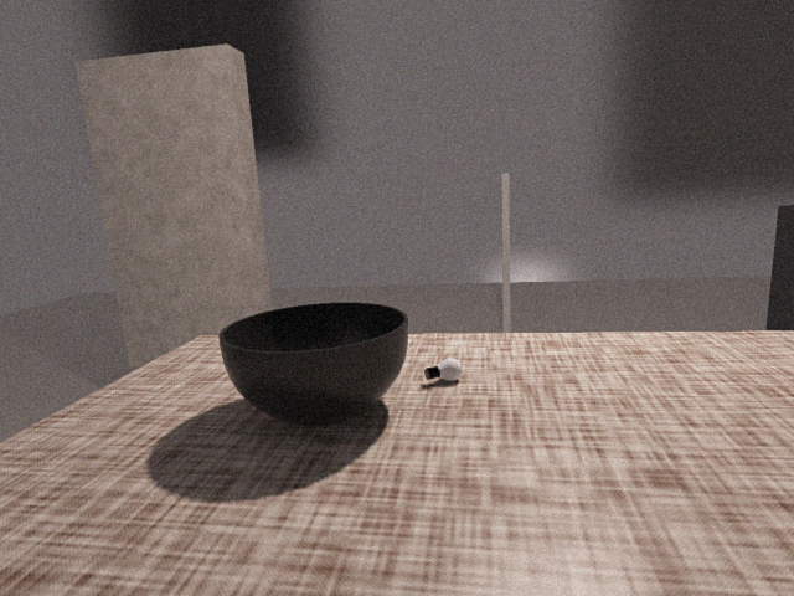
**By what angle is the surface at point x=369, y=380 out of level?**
74°

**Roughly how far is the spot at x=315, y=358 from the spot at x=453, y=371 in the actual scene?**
0.17 m

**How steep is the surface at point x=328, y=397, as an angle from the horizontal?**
67°

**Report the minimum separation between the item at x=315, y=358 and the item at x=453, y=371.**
0.04 m

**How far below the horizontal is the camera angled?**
12°

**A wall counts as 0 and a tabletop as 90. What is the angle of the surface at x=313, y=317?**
3°

